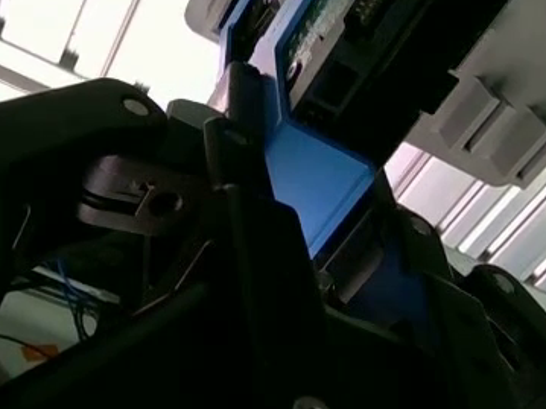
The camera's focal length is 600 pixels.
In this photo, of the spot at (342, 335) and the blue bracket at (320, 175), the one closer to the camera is the spot at (342, 335).
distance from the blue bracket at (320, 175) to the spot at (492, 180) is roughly twenty-five centimetres
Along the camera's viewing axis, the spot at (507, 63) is thirty-one centimetres out.
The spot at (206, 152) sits eleven centimetres from the camera.
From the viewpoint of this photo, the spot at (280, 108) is thirteen centimetres away.
